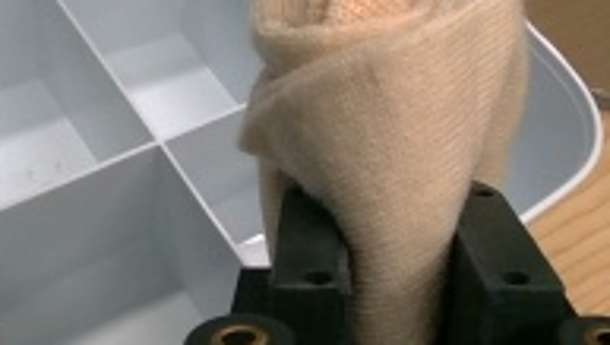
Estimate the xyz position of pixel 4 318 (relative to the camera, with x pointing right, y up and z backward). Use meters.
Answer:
(-0.091, -0.044, -0.209)

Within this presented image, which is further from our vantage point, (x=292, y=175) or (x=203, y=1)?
(x=203, y=1)

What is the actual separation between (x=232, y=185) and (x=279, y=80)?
6.31 inches

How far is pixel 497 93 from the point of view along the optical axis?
0.095 meters

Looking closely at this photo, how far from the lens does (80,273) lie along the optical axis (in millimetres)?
222

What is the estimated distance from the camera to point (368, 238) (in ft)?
0.287

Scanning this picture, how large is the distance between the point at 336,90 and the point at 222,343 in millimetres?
32

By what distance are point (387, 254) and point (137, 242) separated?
0.158m

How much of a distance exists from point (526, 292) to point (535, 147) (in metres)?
0.172

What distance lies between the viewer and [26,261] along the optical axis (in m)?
0.196

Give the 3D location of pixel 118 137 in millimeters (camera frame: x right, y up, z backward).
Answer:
(-59, 11, -220)

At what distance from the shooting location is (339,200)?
0.087 meters

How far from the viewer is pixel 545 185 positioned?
227 mm

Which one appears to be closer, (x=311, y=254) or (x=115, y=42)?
(x=311, y=254)

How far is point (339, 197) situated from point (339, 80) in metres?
0.015

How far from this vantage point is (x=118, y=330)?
21.6 centimetres

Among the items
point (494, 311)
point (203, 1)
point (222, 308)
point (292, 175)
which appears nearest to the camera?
point (494, 311)

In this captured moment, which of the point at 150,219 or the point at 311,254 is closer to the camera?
the point at 311,254

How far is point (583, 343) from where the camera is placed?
0.068 meters

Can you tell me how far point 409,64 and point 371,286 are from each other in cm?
2.9

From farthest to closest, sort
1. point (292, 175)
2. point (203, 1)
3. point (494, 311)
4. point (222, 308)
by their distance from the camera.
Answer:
1. point (203, 1)
2. point (222, 308)
3. point (292, 175)
4. point (494, 311)

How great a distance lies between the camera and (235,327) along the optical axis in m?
0.072

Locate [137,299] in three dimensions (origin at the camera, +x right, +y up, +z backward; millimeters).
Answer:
(-54, -41, -223)
